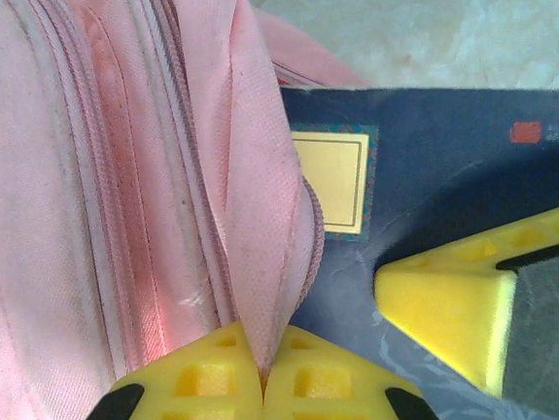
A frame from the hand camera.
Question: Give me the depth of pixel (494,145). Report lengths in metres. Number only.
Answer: 0.111

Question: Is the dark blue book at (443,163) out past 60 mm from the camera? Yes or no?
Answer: Yes

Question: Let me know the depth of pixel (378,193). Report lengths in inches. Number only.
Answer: 4.7

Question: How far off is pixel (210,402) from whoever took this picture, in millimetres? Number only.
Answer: 60

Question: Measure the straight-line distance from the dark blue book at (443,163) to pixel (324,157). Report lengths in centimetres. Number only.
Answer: 3.5

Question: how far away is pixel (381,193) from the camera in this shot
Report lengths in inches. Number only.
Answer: 4.7

